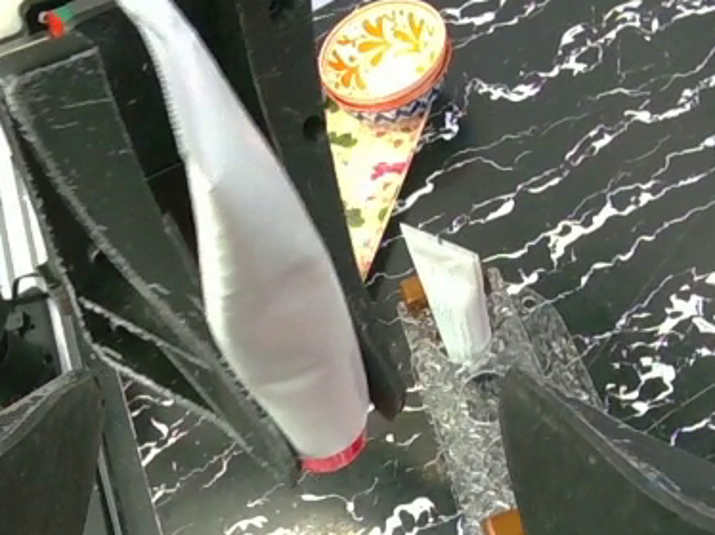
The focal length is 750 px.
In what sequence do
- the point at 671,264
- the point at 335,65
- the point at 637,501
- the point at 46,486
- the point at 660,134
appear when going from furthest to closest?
the point at 335,65 → the point at 660,134 → the point at 671,264 → the point at 46,486 → the point at 637,501

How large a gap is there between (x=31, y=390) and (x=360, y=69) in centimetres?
42.1

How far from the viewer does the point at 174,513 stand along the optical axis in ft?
1.904

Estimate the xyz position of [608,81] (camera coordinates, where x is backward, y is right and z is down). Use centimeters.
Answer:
(-66.4, 21.6, -16.1)

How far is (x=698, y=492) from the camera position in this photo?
8.7 centimetres

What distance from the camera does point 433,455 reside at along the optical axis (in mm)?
544

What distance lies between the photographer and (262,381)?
0.160 metres

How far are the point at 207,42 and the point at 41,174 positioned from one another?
0.177 ft

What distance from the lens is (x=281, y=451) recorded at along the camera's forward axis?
7.43 inches

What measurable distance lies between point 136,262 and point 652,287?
469 millimetres

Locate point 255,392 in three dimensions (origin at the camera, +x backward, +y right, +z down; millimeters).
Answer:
(-165, -23, 28)

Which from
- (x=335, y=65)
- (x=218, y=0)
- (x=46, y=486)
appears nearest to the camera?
(x=46, y=486)

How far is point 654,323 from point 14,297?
59.5 cm

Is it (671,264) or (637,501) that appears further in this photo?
(671,264)

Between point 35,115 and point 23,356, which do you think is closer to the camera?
point 35,115

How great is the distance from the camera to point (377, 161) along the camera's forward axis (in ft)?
2.254

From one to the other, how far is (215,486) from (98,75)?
474 millimetres

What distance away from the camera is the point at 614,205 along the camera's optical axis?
60.2cm

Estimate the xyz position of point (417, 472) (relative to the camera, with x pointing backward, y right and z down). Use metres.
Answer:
(-0.541, 0.043, 0.149)

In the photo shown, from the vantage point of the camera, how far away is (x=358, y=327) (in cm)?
19.8

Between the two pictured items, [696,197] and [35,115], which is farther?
[696,197]

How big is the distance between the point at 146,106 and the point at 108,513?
498 mm

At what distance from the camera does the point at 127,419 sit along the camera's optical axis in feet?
2.089
